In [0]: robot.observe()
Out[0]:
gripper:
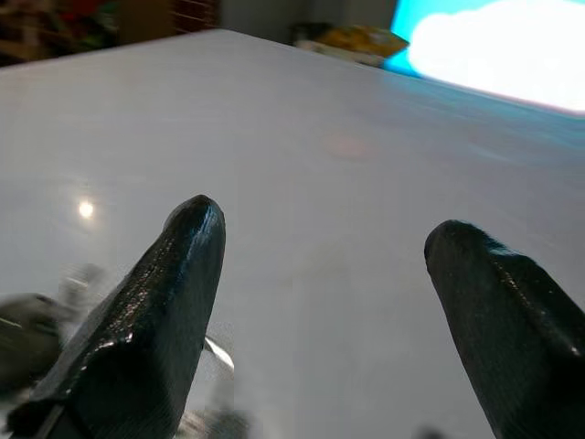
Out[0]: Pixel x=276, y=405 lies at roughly 14 centimeters from the camera.
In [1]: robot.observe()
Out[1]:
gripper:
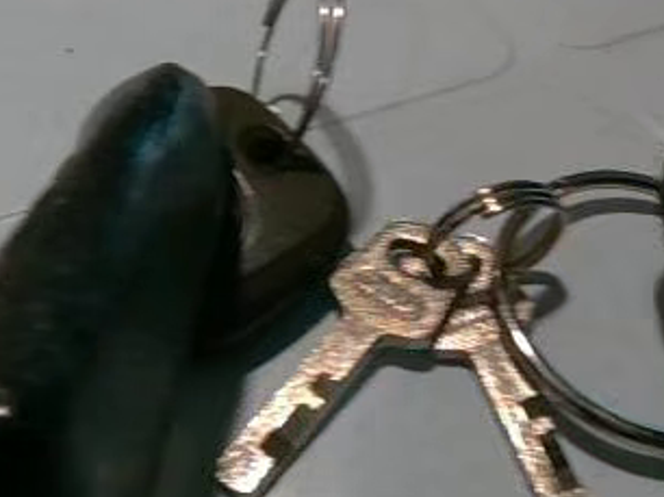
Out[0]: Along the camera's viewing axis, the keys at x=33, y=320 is 15 centimeters out.
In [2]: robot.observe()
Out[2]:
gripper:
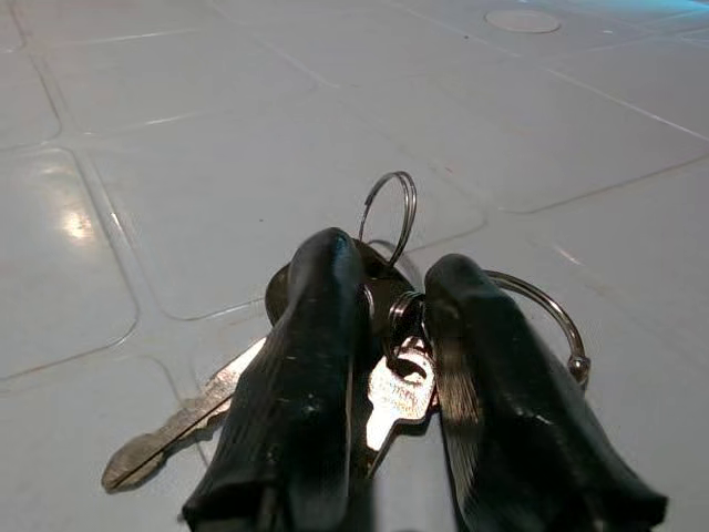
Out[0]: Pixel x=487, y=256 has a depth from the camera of 8 centimeters.
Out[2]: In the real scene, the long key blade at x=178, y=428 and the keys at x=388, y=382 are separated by 4 centimeters, point to point.
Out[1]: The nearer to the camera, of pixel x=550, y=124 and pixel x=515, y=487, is pixel x=515, y=487.
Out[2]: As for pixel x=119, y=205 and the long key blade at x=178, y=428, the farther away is pixel x=119, y=205.
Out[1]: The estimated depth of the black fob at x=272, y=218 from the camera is 10 centimeters.
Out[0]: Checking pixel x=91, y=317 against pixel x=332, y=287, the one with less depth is pixel x=91, y=317.
